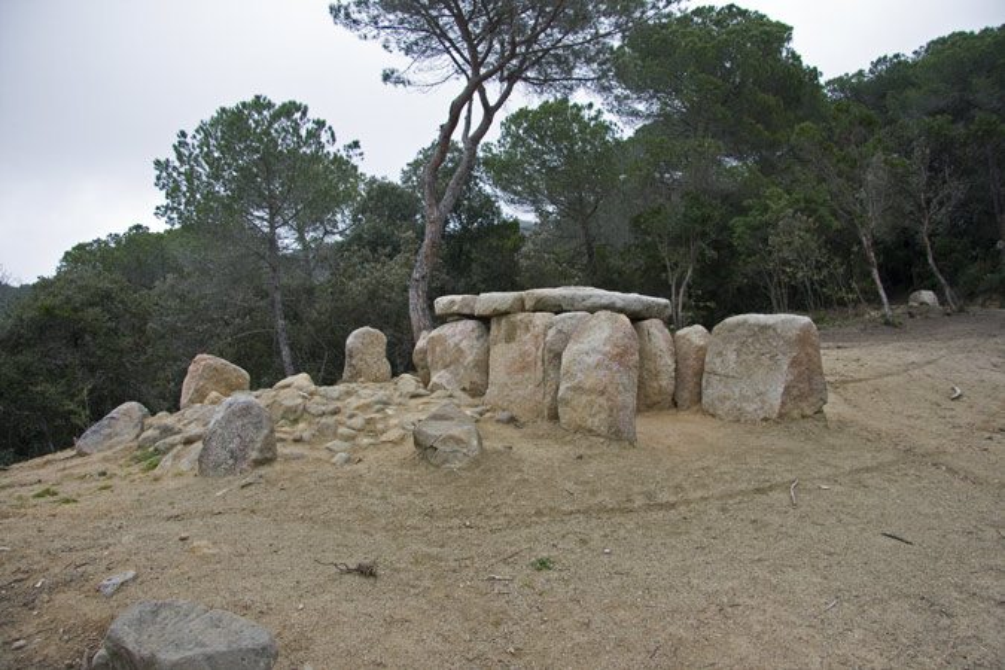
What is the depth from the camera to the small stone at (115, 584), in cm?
271.7
